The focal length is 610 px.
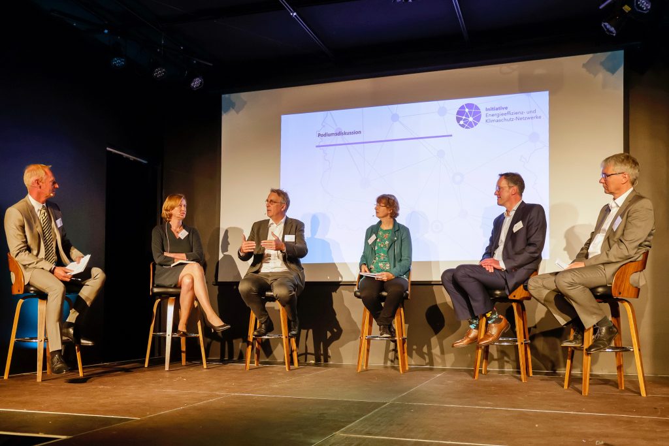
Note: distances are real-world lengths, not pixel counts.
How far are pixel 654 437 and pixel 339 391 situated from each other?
176 cm

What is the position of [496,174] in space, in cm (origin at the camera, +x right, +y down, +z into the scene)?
(136, -41, 515)

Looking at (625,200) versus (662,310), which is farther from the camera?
(662,310)

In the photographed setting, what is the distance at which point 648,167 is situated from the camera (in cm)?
482

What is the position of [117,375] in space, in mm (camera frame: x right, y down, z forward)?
(-1561, 1099, 4402)

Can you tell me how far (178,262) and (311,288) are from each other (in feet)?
4.12

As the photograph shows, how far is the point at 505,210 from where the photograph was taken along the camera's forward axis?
15.4 feet

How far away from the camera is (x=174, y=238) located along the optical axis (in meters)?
5.21

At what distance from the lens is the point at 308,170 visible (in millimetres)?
5742

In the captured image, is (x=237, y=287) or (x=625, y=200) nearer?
(x=625, y=200)

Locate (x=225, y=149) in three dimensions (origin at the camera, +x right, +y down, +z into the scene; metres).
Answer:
(-1.08, -0.73, 6.06)

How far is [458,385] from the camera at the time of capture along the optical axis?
3.93 meters

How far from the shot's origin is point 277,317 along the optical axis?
226 inches

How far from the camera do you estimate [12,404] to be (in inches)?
124

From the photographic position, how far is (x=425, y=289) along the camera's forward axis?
529cm

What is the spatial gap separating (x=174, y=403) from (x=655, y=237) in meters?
3.78

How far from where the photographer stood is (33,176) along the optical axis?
4.25 metres

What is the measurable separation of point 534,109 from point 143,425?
3.96m

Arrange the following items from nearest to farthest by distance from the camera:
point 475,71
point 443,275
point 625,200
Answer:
point 625,200, point 443,275, point 475,71

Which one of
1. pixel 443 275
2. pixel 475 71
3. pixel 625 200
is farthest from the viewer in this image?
pixel 475 71

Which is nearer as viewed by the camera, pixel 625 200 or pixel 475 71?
pixel 625 200

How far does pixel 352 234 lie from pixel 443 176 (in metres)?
0.95

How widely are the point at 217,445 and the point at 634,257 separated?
2.57m
